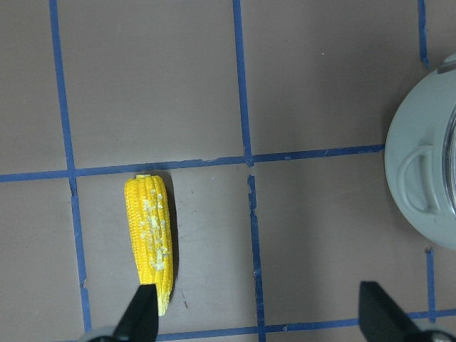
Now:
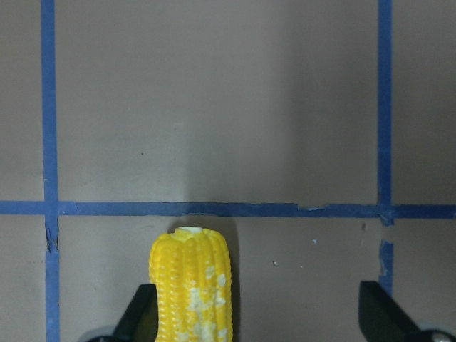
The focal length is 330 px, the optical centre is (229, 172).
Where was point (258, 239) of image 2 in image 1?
[183, 180]
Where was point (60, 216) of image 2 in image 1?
[77, 177]
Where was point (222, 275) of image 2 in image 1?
[160, 194]
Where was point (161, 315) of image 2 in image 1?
[131, 215]
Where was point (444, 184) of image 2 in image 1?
[278, 141]
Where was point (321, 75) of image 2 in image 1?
[207, 90]
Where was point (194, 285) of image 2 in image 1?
[145, 198]
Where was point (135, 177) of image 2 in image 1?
[114, 152]
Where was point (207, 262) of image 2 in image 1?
[151, 187]
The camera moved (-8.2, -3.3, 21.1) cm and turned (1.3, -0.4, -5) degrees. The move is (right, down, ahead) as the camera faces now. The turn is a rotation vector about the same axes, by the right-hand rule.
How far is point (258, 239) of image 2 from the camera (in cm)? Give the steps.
In image 1: (183, 180)
Lens distortion: small
With the camera's turn undone = (183, 180) rotated by (-1.3, 0.4, 5) degrees = (184, 184)
Shift in x = 184 - 258 = -74 px
Pixels from centre = 184 - 229 = -45 px
Depth = (focal length × move right - pixels from centre × move ahead) / shift = (330 × (-8.2) - (-45) × 21.1) / (-74) = (-2706 - (-949.5)) / (-74) = -1756.5 / (-74) = 23.7 cm
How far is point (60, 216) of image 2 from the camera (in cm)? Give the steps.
In image 1: (77, 177)
Lens distortion: small
With the camera's turn undone = (77, 177) rotated by (-1.3, 0.4, 5) degrees = (80, 171)
Shift in y = 171 - 216 = -45 px
Pixels from centre = 171 - 172 = -1 px
Depth = (focal length × move down - pixels from centre × move ahead) / shift = (330 × (-3.3) - (-1) × 21.1) / (-45) = (-1089 - (-21.1)) / (-45) = -1067.9 / (-45) = 23.7 cm
